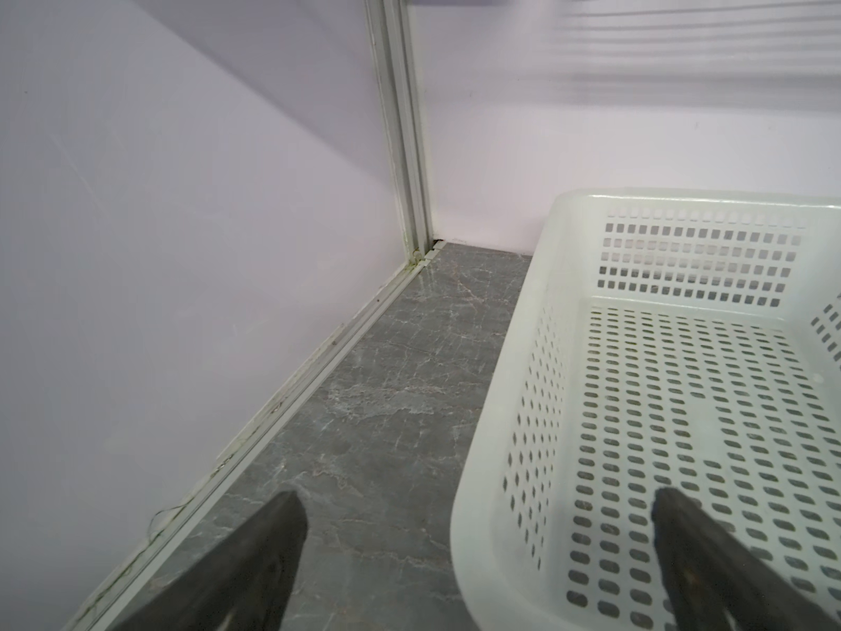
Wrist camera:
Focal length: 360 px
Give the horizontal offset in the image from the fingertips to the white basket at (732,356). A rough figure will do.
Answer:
Right 23 cm.
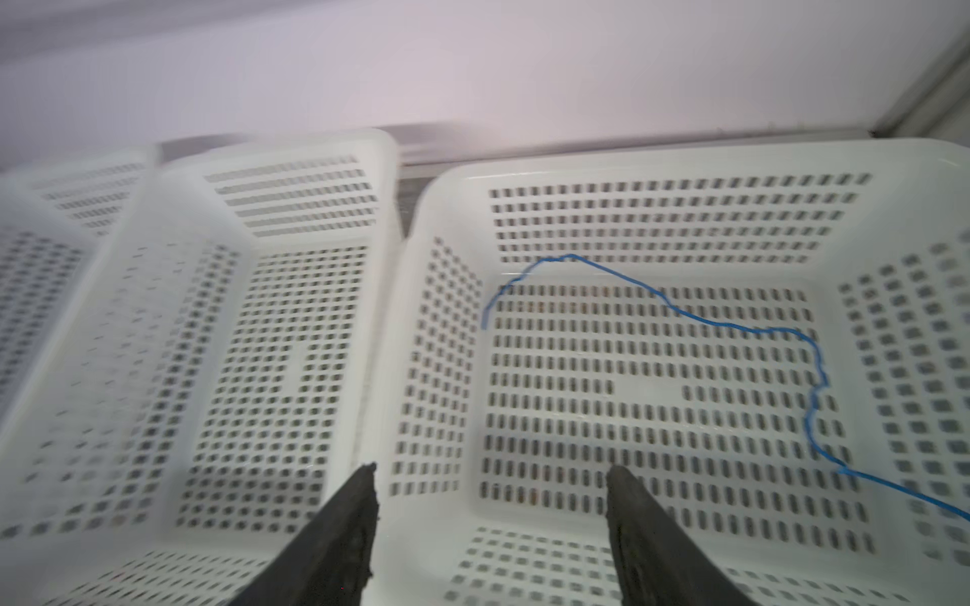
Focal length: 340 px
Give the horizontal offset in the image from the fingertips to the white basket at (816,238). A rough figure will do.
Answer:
Right 24 cm.
